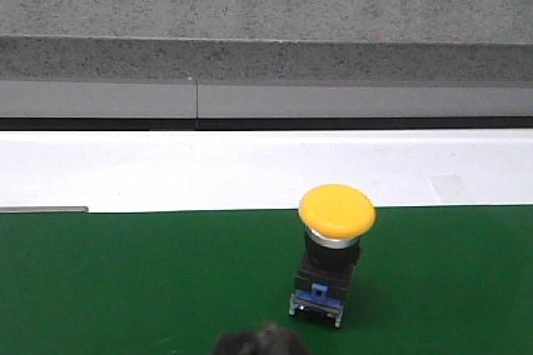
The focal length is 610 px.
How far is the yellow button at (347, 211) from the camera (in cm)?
30.9
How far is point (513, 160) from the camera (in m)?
0.58
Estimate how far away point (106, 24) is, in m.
0.54
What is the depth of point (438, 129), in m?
0.62
